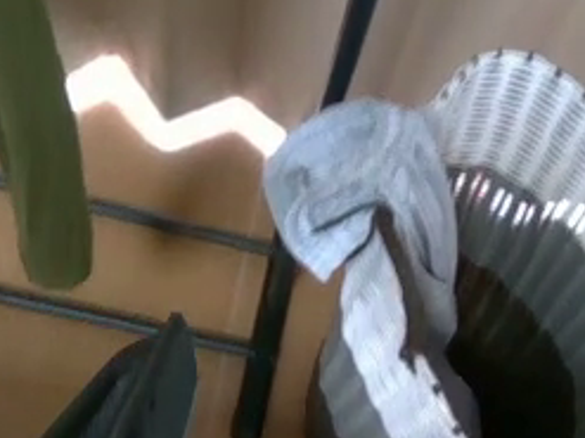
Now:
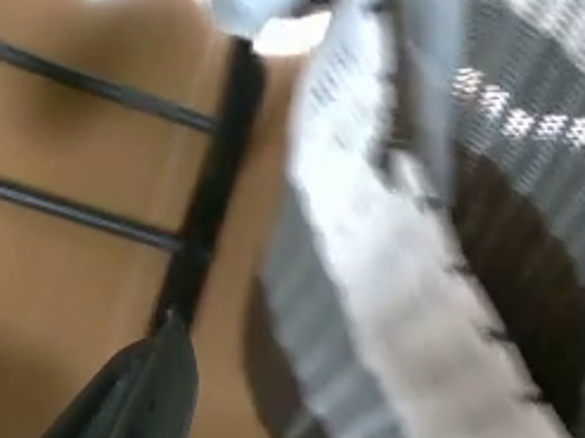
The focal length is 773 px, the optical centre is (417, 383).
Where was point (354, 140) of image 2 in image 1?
[385, 330]
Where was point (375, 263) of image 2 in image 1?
[404, 410]
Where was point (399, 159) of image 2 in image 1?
[415, 356]
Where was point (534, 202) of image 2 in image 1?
[526, 303]
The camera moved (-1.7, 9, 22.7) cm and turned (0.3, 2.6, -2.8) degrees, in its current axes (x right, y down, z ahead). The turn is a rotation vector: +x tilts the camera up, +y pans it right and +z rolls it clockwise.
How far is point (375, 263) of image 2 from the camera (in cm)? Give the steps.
In image 1: (404, 410)
Lens distortion: small
With the camera's turn undone = (404, 410) rotated by (-0.3, -2.6, 2.8) degrees = (367, 413)
Parallax in y = 413 - 263 = 150 px
Pixels from centre = 413 - 383 = 30 px
Depth = (focal length * move down - pixels from centre * move ahead) / parallax = (773 * 9 - 30 * 22.7) / 150 = (6957 - 681) / 150 = 6276 / 150 = 41.8 cm
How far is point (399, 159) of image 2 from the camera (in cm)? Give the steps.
In image 1: (415, 356)
Lens distortion: small
With the camera's turn undone = (415, 356) rotated by (-0.3, -2.6, 2.8) degrees = (381, 359)
Parallax in y = 359 - 159 = 200 px
Pixels from centre = 359 - 383 = -24 px
Depth = (focal length * move down - pixels from centre * move ahead) / parallax = (773 * 9 - (-24) * 22.7) / 200 = (6957 - (-544.8)) / 200 = 7501.8 / 200 = 37.5 cm
